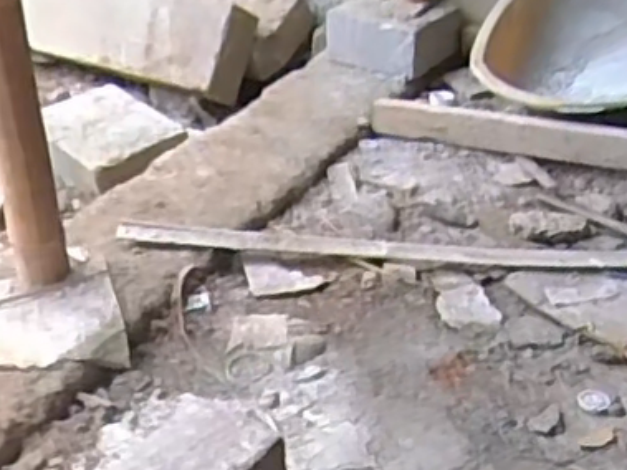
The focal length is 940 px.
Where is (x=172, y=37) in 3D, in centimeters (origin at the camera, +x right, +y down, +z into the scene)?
(-27.9, -39.6, 197.0)

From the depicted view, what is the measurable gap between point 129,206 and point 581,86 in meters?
0.804

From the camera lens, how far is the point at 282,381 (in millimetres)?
1078

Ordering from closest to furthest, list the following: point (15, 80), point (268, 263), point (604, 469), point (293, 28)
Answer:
point (604, 469) → point (15, 80) → point (268, 263) → point (293, 28)

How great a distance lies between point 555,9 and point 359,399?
975 millimetres

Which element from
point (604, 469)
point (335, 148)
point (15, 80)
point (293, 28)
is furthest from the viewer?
point (293, 28)

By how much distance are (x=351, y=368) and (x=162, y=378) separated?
21.6 cm

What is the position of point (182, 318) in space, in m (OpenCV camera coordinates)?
(-0.158, 0.103, 1.179)

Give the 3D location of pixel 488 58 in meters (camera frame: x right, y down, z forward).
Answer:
(0.319, -0.321, 1.713)

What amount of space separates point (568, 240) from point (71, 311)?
0.702 meters

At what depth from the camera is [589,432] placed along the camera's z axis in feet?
3.273

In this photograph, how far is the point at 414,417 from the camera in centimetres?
101.7

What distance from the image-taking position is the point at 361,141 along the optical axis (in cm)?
161.1

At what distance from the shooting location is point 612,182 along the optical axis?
1.487 m

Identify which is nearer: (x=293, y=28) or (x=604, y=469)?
(x=604, y=469)

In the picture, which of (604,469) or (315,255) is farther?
(315,255)

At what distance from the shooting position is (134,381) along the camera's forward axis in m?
1.092

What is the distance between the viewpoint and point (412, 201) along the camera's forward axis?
56.10 inches

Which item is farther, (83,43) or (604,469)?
(83,43)

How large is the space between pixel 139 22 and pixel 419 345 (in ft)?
3.768

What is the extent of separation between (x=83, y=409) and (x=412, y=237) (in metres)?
0.544

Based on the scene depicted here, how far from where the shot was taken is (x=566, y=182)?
1.503 metres

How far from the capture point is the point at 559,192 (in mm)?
1480
